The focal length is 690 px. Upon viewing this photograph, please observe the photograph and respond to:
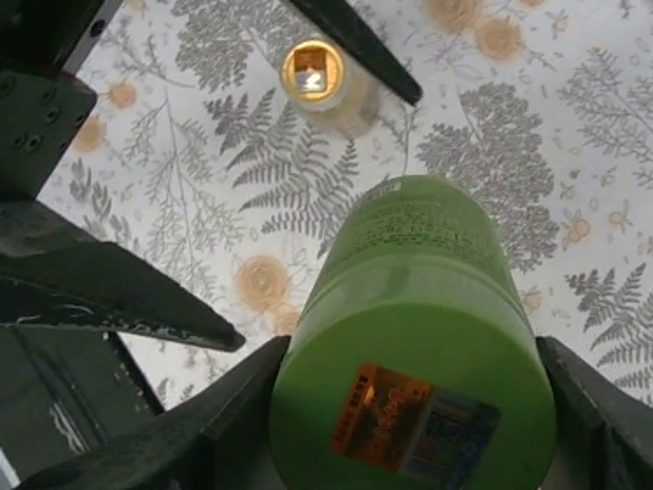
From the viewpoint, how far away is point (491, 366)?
0.109 m

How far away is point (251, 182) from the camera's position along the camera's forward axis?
19.98 inches

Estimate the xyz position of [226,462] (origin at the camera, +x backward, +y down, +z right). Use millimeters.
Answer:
(-94, 30, -13)

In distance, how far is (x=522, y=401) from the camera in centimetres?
11.0

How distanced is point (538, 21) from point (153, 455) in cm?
44.6

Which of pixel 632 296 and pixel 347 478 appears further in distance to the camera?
pixel 632 296

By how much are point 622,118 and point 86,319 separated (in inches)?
15.09

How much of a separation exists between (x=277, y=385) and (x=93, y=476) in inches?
1.65

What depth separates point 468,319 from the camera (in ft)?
0.352

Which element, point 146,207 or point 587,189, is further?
point 146,207

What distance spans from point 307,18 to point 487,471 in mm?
117

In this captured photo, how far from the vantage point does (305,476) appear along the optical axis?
120mm

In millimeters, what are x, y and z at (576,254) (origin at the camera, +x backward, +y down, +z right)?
(-452, 7, 171)

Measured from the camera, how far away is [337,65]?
39.5 centimetres

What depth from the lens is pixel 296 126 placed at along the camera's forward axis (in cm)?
49.9

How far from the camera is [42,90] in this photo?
0.624ft

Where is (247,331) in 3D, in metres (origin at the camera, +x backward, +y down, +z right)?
(-0.508, 0.063, -0.056)

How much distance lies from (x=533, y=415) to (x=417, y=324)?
0.083 feet

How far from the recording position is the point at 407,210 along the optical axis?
0.160m

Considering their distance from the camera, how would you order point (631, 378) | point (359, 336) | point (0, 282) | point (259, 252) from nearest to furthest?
point (359, 336) < point (0, 282) < point (631, 378) < point (259, 252)

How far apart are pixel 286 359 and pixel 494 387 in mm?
35

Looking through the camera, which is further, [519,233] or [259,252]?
[259,252]

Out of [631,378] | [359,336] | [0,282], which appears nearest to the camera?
[359,336]
